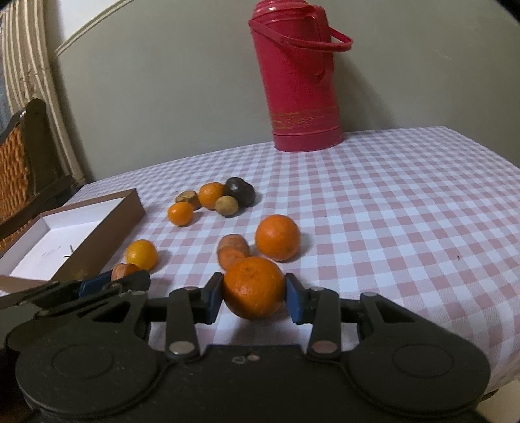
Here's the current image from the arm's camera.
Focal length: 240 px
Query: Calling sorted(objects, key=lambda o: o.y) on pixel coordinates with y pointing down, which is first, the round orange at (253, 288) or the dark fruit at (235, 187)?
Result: The dark fruit
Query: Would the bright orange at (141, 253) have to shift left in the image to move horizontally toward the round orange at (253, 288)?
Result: No
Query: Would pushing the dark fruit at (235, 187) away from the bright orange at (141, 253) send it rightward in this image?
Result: Yes
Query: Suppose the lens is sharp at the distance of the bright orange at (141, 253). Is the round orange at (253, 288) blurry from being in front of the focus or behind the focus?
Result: In front of the focus
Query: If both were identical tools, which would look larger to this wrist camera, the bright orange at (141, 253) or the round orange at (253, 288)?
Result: The round orange
